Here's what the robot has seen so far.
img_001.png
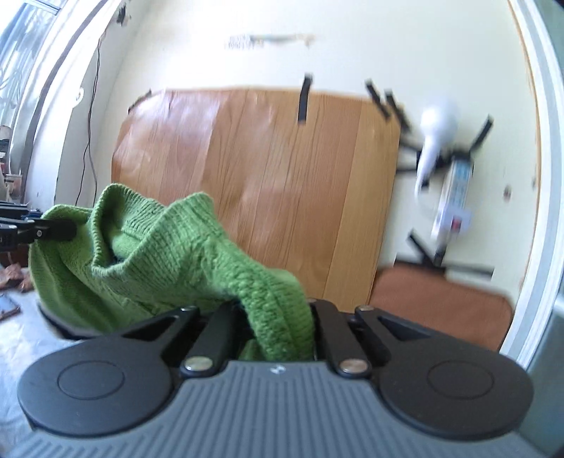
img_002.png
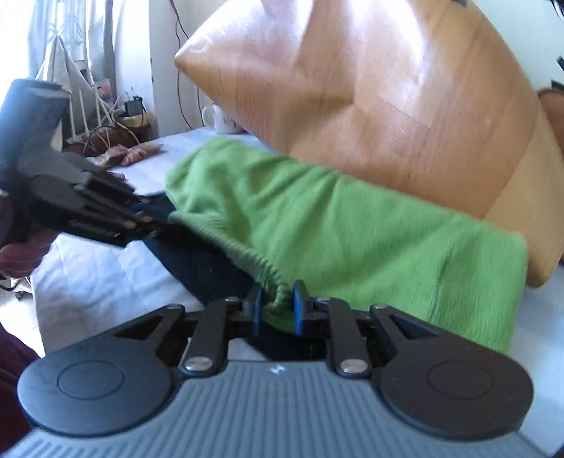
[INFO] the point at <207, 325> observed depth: 7.5 centimeters.
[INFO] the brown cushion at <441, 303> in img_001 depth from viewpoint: 37.2 centimeters.
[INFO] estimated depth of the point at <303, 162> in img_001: 48.7 centimeters.
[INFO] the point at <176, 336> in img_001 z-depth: 6.8 centimeters.
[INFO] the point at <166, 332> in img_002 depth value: 6.9 centimeters.
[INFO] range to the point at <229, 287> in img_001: 8.3 centimeters.
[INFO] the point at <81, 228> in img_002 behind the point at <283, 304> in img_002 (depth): 2.7 centimeters.
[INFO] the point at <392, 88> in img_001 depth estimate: 45.1 centimeters.
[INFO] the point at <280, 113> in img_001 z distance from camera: 51.9 centimeters.
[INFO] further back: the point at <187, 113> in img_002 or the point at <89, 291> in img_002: The point at <187, 113> in img_002.
